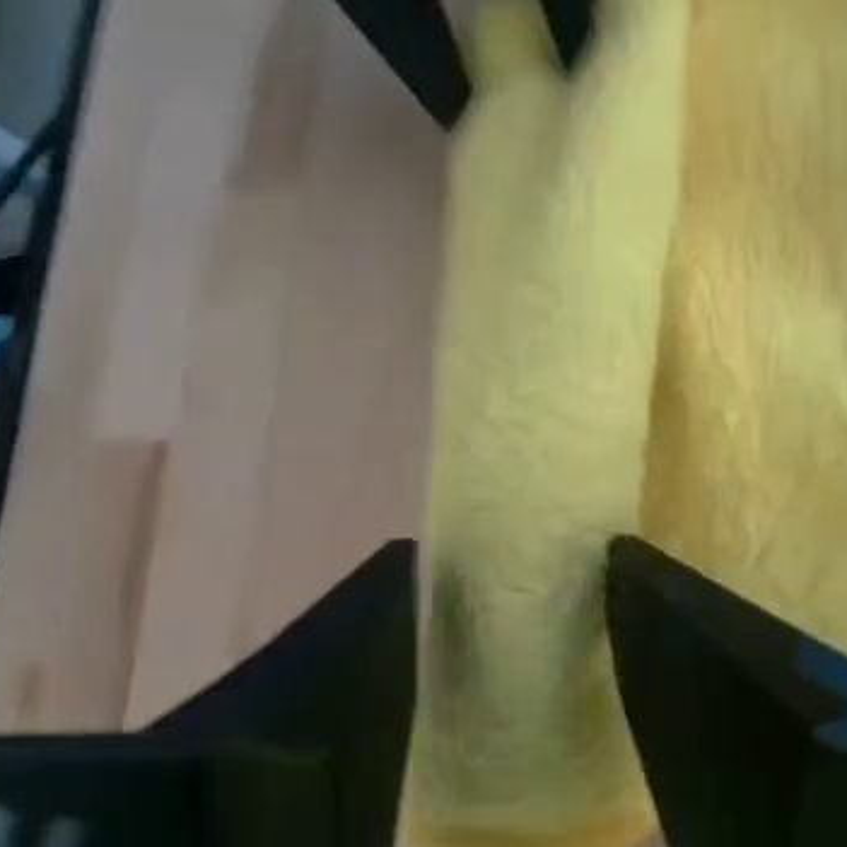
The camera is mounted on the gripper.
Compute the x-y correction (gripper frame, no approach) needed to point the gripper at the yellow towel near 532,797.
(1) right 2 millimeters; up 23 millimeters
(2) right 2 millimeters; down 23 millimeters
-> (2)
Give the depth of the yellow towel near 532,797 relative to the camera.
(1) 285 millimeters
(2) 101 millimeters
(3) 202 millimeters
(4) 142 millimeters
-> (2)
